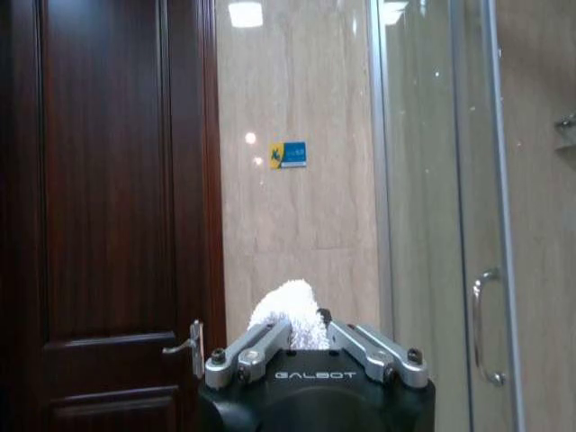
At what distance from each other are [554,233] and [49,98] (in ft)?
5.903

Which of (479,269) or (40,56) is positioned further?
(40,56)

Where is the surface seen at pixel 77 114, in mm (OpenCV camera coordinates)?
(-746, -271, 1019)

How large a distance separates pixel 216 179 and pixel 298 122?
301mm

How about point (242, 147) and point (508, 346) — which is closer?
point (508, 346)

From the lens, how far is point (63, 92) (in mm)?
1018

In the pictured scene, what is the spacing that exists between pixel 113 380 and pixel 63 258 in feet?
1.168

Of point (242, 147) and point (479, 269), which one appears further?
point (242, 147)

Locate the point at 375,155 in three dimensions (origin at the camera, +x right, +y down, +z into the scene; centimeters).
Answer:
(27.9, -15.8, 97.4)

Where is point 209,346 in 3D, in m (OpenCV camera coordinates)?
(-0.257, 0.298, 0.913)

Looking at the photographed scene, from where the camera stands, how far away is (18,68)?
3.300 ft

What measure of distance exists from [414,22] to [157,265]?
108.4 centimetres

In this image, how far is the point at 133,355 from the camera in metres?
1.001

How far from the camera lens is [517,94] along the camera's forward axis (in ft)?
3.414

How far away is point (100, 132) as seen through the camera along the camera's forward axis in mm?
1024

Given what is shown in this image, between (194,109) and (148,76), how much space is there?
18.8 centimetres

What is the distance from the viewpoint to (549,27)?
3.469ft

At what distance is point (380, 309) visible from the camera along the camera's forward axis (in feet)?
3.159

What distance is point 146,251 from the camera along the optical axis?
1.020 m

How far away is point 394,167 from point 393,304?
0.333 meters

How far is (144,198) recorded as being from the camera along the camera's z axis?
40.42 inches
